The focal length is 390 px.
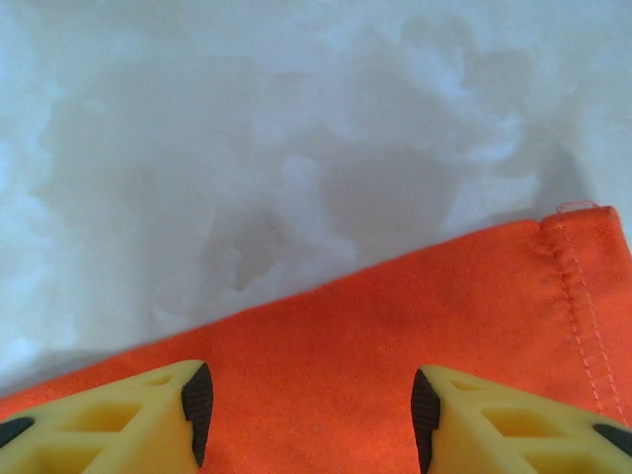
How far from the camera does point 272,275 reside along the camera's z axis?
0.11m

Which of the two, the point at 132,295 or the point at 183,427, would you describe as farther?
the point at 132,295

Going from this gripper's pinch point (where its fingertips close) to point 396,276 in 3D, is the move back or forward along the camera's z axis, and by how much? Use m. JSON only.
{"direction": "forward", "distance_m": 0.019}

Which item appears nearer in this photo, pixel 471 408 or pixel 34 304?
pixel 471 408

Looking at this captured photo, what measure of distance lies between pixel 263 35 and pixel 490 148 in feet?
0.24

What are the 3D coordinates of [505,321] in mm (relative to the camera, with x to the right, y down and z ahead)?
(58, 24, 115)

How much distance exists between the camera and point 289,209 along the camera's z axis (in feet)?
0.36

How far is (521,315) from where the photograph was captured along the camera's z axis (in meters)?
0.12

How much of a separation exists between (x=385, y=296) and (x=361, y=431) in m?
0.04

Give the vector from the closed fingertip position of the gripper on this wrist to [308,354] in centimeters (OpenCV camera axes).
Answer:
(-0.1, -0.2, 1.6)

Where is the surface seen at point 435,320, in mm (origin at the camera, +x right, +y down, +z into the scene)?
(37, 23, 113)

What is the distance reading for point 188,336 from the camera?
0.347ft

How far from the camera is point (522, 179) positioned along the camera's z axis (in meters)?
0.12

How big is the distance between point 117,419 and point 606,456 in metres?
0.08

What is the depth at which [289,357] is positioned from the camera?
10.9 cm

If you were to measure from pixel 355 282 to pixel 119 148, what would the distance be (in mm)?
75

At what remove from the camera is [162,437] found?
66 millimetres

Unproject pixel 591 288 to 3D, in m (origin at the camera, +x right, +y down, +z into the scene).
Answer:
(0.085, 0.015, 0.116)

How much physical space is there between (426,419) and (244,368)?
4.9 cm

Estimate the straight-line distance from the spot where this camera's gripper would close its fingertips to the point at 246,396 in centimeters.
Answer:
2.4

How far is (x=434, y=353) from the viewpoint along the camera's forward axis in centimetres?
11.3

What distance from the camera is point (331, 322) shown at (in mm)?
110

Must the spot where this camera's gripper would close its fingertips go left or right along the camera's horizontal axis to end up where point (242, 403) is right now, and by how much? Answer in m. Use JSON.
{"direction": "left", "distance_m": 0.019}

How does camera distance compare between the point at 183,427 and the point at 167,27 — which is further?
the point at 167,27
